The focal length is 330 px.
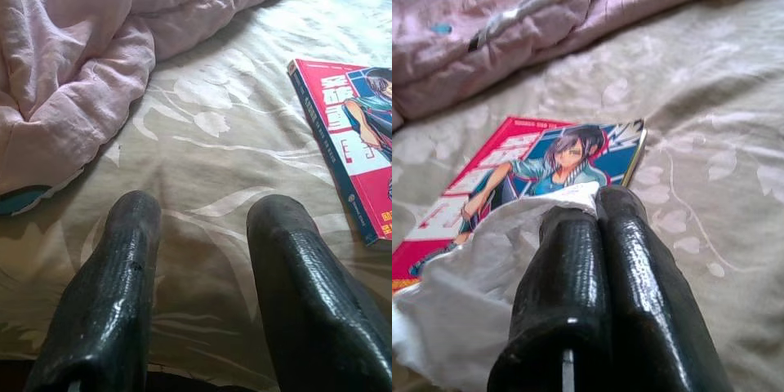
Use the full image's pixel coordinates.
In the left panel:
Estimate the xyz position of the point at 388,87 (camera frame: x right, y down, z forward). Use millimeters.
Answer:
(179, -101, 315)

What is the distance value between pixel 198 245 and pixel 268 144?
0.340 ft

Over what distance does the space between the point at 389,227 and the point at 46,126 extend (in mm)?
216

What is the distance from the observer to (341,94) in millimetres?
297

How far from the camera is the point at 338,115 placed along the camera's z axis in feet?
0.901

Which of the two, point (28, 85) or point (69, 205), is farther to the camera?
point (69, 205)

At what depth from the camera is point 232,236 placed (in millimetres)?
214

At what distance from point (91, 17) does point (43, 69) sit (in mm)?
64

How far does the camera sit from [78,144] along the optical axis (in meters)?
0.205

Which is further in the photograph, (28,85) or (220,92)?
(220,92)

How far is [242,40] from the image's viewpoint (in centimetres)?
35.6

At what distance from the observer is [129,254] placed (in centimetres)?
6.7

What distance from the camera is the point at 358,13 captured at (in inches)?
17.80

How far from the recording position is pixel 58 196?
0.686 feet

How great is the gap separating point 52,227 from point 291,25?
1.178ft

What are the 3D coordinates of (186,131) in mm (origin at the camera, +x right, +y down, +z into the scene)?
(-8, -49, 251)

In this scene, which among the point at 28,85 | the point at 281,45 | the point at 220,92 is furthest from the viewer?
the point at 281,45
